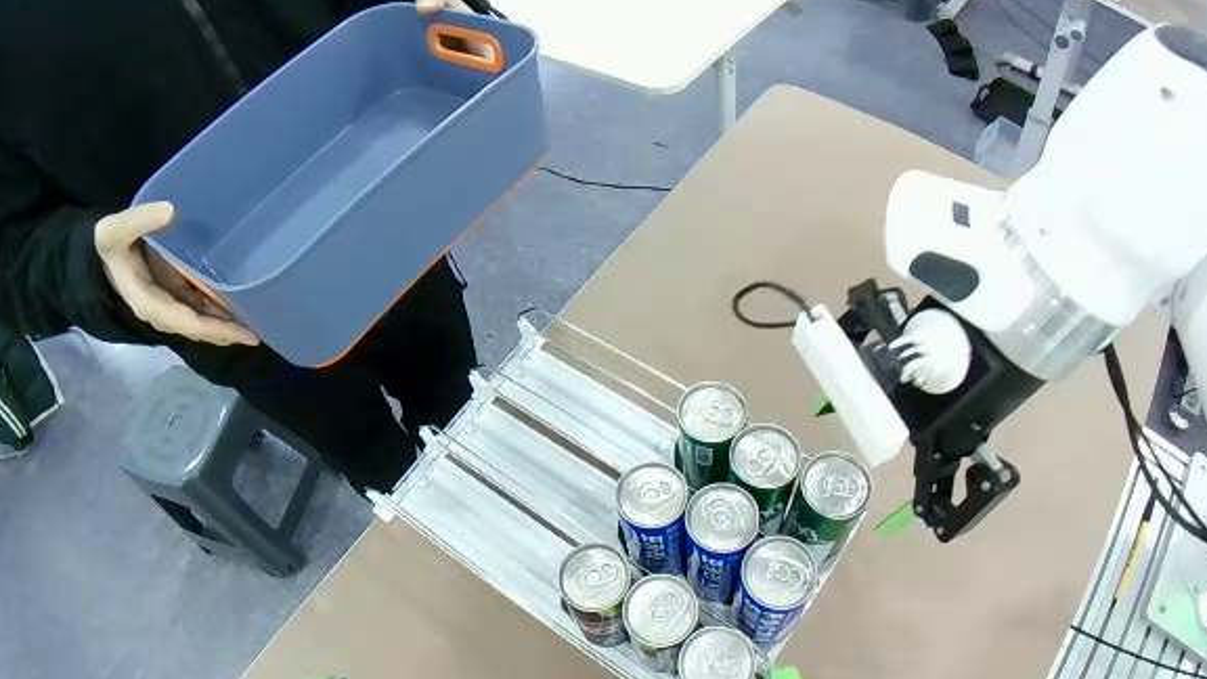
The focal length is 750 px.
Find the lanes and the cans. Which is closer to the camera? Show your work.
Lanes: pixel (533, 415), depth ≈ 72.7 cm
Cans: pixel (719, 552), depth ≈ 49.9 cm
Compare the depths: 49.9 < 72.7
Closer to the camera: cans
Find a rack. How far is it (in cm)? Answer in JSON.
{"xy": [512, 470], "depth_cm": 70.5}
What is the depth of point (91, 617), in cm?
170.9
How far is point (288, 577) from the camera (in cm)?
169.3
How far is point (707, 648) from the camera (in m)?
0.486
